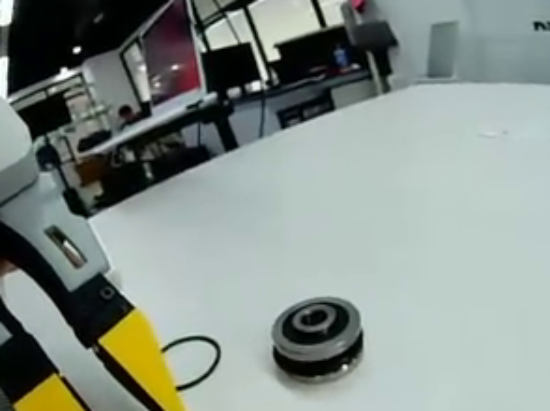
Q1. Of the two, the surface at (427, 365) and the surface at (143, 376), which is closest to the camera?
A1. the surface at (143, 376)

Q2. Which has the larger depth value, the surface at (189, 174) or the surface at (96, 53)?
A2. the surface at (96, 53)

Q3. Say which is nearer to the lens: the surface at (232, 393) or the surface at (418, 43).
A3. the surface at (232, 393)

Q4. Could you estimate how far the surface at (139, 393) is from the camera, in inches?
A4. approximately 4.9 inches

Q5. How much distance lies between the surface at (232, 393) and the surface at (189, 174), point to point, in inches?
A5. approximately 20.1 inches

